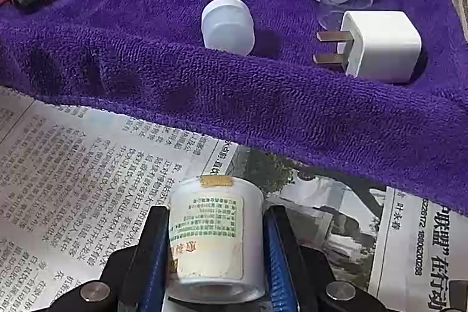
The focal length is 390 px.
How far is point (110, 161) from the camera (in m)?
0.146
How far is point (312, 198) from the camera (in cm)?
13.4
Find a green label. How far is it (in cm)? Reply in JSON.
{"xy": [216, 240], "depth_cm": 9.5}
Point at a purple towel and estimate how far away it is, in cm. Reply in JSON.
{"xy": [148, 84], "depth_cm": 13.9}
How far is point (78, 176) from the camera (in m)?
0.142
